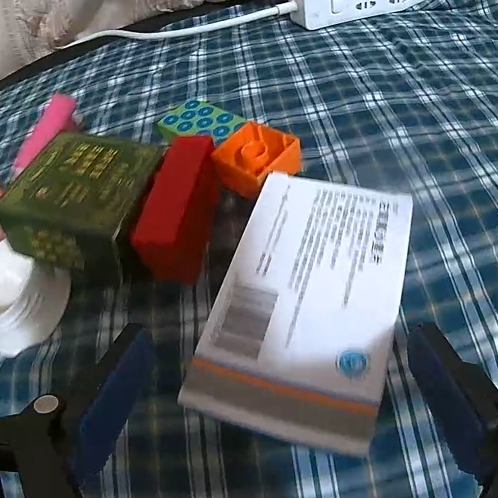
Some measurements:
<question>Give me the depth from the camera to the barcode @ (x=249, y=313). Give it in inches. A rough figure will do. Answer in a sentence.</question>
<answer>The distance between the lens and the barcode @ (x=249, y=313) is 5 inches.</answer>
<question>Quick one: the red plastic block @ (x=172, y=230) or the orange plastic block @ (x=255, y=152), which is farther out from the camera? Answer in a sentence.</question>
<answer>Of the orange plastic block @ (x=255, y=152) and the red plastic block @ (x=172, y=230), the one farther from the camera is the orange plastic block.</answer>
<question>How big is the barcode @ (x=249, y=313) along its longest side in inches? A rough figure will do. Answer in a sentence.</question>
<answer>From one end to the other, the barcode @ (x=249, y=313) is roughly 1 inch.</answer>
